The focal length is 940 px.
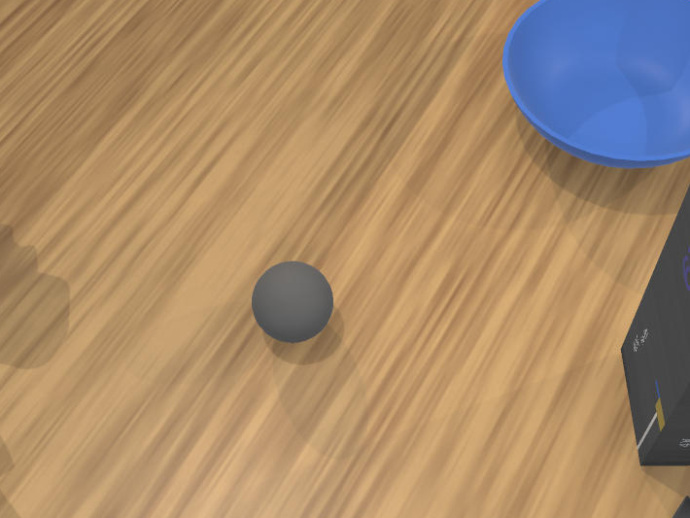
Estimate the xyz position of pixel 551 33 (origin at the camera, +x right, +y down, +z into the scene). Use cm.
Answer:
(12.9, -14.0, 58.8)

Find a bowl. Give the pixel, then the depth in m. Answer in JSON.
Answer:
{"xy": [621, 72], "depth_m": 0.594}

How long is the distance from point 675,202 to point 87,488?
1.173 ft

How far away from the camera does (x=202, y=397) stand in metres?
0.490

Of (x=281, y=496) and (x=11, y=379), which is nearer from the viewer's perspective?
(x=281, y=496)

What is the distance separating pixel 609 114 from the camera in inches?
22.67

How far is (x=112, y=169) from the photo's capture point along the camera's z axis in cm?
57.7

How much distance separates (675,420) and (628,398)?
0.226 feet

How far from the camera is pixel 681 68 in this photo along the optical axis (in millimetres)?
581

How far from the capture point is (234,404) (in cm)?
48.7

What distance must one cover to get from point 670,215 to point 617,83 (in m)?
0.100

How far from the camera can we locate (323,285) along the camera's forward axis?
0.483 metres

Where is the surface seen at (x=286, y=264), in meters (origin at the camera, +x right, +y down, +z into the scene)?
(-0.030, 0.003, 0.486)

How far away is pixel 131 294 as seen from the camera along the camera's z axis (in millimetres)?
527

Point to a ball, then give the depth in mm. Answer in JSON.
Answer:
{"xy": [293, 301], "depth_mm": 472}

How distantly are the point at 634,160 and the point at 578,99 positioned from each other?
0.293ft

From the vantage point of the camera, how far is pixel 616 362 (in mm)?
489
